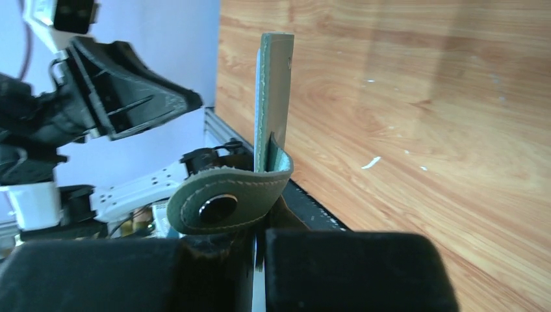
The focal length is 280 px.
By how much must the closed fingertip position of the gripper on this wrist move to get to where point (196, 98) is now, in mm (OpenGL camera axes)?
(-72, 76, -137)

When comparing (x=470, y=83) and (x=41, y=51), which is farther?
(x=41, y=51)

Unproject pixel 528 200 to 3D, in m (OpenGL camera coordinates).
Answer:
(0.218, -0.039, -0.235)

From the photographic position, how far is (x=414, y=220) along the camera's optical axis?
0.326m

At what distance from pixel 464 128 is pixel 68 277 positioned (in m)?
0.321

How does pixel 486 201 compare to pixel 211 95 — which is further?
pixel 211 95

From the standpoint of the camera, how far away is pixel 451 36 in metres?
0.269

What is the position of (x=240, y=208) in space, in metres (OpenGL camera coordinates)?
(-0.010, -0.016, -0.085)

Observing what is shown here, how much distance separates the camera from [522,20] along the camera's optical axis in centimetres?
22.5

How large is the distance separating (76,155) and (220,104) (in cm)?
40.8

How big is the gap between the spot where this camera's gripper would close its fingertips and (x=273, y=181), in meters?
0.062

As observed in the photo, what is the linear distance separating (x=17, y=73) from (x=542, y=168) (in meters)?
0.889

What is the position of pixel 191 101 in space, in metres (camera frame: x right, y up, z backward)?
(-0.082, 0.053, -0.281)

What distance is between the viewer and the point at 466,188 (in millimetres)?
274

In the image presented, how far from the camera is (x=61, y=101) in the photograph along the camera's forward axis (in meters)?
0.286

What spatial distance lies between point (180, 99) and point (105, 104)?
2.99 inches

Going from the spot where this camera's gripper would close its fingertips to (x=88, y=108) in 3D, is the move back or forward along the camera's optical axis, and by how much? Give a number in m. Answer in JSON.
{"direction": "forward", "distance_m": 0.121}

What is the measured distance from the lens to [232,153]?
2.312ft

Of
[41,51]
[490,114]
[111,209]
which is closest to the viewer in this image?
[490,114]

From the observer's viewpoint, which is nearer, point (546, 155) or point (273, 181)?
point (273, 181)

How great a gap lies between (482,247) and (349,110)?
217 mm

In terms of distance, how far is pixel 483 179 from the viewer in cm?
26.1

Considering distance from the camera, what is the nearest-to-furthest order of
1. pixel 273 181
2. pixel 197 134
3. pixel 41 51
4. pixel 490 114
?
pixel 273 181 → pixel 490 114 → pixel 41 51 → pixel 197 134

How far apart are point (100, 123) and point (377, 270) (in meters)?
0.308

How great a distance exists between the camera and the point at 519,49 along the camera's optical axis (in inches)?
8.99

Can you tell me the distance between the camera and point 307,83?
18.12 inches

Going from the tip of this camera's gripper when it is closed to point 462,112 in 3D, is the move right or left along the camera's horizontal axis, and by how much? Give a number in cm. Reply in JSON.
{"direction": "right", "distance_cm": 19.1}
